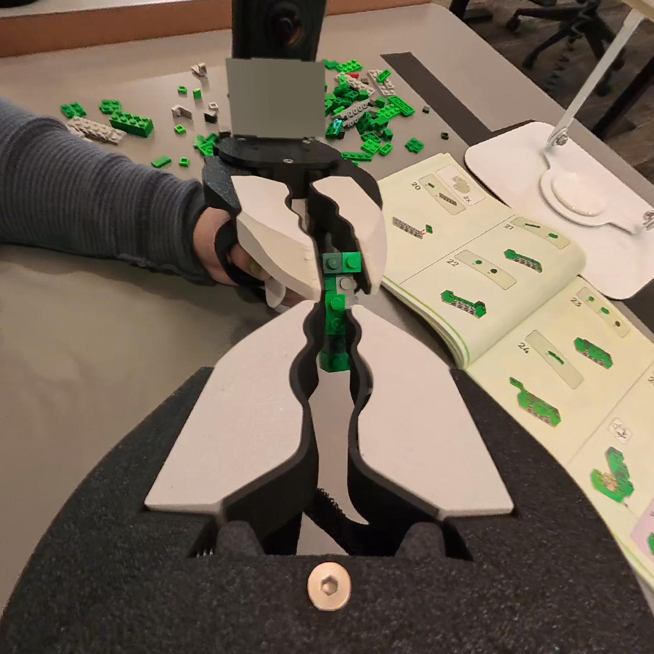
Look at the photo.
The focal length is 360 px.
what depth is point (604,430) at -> approximately 276 mm
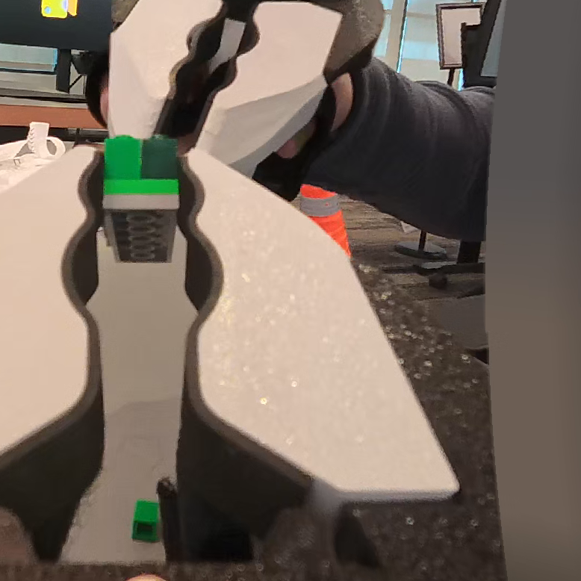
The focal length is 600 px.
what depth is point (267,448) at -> approximately 72 mm
